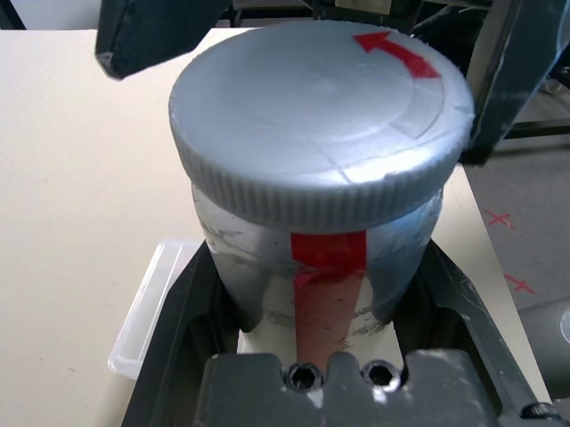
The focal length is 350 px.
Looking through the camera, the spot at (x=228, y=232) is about 6.8 centimetres away.
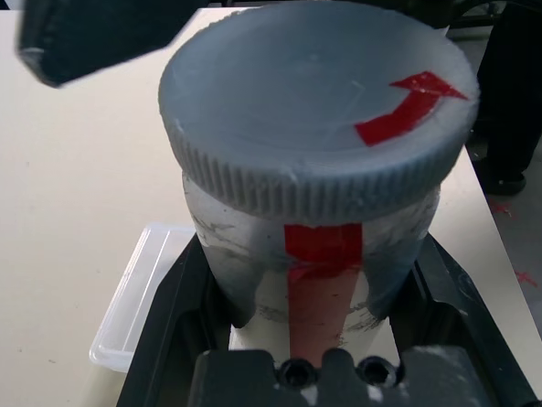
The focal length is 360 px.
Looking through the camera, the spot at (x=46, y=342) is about 22.7 centimetres away.
